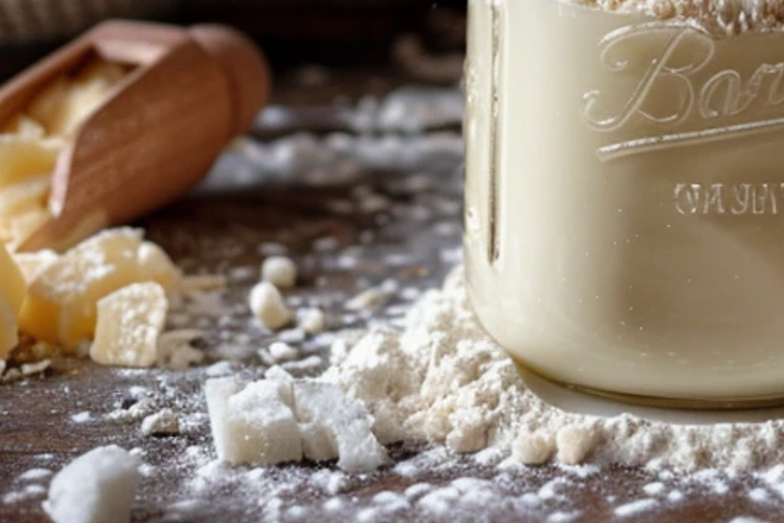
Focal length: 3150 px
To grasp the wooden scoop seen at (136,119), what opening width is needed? The physical width of the wooden scoop seen at (136,119) comes out to 38 mm.
